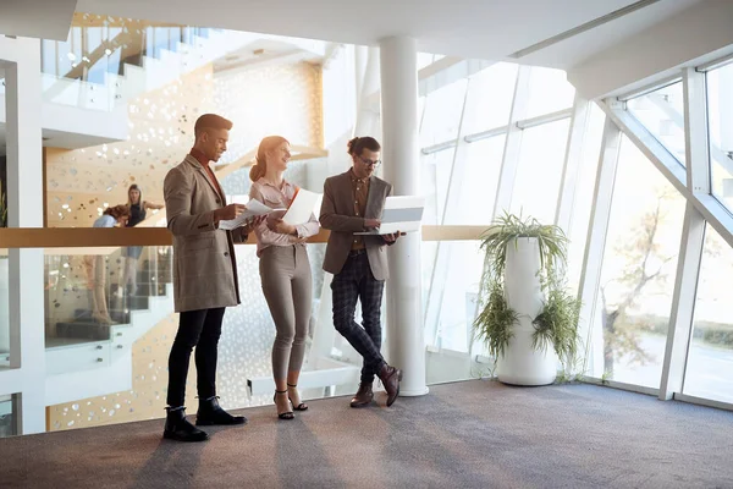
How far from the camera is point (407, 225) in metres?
4.41

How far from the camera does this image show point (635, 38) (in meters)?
5.04

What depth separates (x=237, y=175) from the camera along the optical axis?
42.1ft

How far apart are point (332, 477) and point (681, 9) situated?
355cm

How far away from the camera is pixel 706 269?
485 cm

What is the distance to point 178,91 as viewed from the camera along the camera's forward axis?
37.6ft

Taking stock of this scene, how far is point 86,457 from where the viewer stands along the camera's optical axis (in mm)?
3510

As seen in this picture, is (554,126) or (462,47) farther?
(554,126)

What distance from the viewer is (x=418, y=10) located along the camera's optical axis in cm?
448

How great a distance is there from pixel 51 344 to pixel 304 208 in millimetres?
2623

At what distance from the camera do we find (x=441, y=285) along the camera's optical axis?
25.4 ft

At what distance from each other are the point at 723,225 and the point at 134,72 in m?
7.98

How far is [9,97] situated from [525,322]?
5.47 metres

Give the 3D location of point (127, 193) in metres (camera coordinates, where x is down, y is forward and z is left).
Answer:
(-0.77, 11.05, 3.62)

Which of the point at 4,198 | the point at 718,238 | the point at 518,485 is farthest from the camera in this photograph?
the point at 4,198

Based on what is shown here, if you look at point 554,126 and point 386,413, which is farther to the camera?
point 554,126

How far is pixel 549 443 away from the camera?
3.60 metres

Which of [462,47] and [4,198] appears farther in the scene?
[4,198]

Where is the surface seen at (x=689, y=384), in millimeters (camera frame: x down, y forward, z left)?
(930, 4852, -2148)

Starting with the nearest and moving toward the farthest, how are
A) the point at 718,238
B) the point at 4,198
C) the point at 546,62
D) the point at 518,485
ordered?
the point at 518,485, the point at 718,238, the point at 546,62, the point at 4,198

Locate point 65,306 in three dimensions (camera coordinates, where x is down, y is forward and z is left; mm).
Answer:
(458, 5422, 2237)

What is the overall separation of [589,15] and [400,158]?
4.90 ft

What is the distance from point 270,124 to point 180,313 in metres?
9.75
